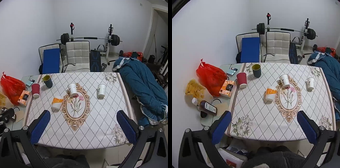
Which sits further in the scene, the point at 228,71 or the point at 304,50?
the point at 304,50

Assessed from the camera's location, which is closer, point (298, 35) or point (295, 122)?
point (295, 122)

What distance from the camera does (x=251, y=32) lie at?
1.927m

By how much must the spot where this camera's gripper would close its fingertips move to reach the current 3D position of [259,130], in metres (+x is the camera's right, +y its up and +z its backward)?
(0.005, -0.273, -0.336)

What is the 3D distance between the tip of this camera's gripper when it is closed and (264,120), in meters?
0.429

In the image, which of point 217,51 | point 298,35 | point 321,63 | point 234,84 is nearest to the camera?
point 234,84

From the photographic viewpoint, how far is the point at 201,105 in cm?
43.7

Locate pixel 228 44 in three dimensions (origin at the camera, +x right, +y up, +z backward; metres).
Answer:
(-0.416, 0.579, -1.019)

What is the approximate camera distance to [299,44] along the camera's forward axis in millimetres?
1968

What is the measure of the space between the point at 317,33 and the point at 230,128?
299.1cm

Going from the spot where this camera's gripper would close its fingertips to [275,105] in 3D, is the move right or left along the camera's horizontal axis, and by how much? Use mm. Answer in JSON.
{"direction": "right", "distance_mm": 130}

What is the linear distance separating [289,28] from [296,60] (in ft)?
3.429

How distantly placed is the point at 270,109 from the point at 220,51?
2.867ft

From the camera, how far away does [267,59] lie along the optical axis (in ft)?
4.231

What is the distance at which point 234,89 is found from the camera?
67.1 centimetres

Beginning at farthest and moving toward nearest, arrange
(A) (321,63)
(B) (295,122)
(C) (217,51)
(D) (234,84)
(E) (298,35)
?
(E) (298,35)
(A) (321,63)
(C) (217,51)
(D) (234,84)
(B) (295,122)

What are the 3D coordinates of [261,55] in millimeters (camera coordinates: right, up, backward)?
(91, 522, -1392)

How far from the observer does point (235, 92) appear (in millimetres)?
655

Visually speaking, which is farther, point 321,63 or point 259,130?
point 321,63

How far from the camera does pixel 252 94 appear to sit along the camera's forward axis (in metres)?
0.628

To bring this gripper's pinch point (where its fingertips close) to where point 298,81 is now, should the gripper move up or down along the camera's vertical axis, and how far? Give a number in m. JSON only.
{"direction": "up", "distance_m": 0.067}

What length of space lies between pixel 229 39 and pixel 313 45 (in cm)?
259.6

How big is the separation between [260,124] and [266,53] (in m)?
1.356

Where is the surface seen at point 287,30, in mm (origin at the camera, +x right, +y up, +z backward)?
(759, 1367, -1529)

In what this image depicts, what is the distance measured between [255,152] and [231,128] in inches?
30.74

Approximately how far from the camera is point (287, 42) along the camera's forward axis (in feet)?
3.727

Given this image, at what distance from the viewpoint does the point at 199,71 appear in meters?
0.522
